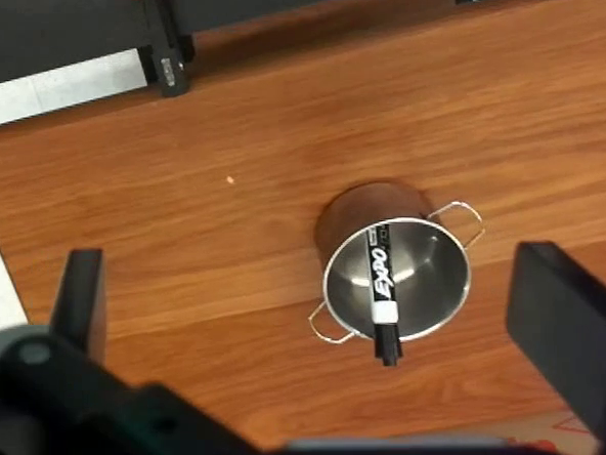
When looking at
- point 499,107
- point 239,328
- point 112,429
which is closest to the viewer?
point 112,429

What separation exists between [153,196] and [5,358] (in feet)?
1.493

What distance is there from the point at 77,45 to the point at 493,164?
0.311 m

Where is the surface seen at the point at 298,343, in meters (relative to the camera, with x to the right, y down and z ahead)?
(-0.005, 0.094, 0.625)

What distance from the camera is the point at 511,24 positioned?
1.710 feet

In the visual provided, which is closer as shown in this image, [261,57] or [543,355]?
[543,355]

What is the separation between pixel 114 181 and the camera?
0.549 m

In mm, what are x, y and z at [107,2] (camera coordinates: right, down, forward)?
(-133, -155, 496)

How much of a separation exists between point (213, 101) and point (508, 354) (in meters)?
0.317

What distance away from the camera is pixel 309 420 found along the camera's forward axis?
0.663m

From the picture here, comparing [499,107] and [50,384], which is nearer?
[50,384]

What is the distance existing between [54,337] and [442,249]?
0.488 meters

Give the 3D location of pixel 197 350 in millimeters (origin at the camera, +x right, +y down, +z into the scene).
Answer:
(-88, 102, 622)

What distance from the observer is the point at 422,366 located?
25.44 inches

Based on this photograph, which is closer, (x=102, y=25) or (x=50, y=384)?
(x=50, y=384)

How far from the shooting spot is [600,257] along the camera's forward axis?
2.004 ft

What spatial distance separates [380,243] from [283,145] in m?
0.100

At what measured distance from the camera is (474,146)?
1.839ft

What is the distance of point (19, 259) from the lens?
566mm

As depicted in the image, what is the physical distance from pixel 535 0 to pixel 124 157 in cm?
29.9

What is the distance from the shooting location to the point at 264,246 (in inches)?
23.00

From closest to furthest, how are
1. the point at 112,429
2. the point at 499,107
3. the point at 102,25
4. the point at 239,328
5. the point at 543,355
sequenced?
the point at 112,429, the point at 543,355, the point at 102,25, the point at 499,107, the point at 239,328

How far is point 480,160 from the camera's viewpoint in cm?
56.6
